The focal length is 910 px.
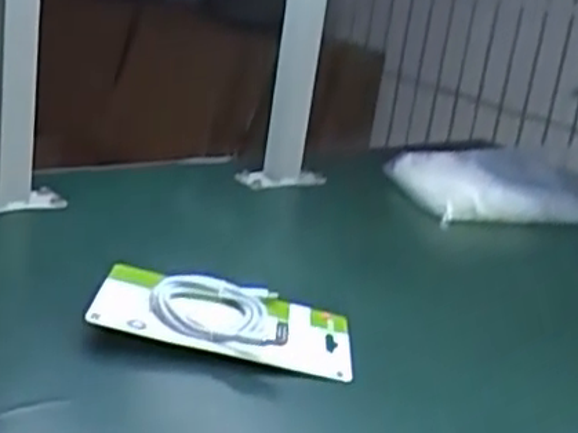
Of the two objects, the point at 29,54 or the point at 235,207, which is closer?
the point at 29,54

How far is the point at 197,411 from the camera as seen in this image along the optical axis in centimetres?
59.0

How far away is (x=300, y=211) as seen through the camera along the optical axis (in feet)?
2.828

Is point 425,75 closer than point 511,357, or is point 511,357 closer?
point 511,357

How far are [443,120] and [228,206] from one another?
3.158ft

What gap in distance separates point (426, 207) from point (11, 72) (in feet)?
1.335

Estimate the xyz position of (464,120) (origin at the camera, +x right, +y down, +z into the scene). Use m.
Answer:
(0.337, -0.184, 1.739)

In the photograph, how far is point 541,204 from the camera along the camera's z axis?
36.71 inches

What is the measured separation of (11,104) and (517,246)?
1.570 ft

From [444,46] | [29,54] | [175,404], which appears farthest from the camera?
[444,46]

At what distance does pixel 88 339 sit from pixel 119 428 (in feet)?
0.203

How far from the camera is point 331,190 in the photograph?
88.8cm

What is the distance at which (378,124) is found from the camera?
182.3cm

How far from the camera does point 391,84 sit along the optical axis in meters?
1.850

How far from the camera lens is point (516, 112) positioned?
65.70 inches

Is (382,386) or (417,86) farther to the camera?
(417,86)

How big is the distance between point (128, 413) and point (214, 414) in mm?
56

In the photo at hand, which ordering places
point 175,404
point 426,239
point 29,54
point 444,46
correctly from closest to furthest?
point 175,404, point 29,54, point 426,239, point 444,46

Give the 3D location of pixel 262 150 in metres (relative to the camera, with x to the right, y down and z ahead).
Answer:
(-0.027, -0.068, 0.947)

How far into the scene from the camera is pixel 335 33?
1.788 metres

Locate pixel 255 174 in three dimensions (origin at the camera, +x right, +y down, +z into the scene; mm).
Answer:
(-35, -44, 959)

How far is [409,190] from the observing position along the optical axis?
89.6 centimetres

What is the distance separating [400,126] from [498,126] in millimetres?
211
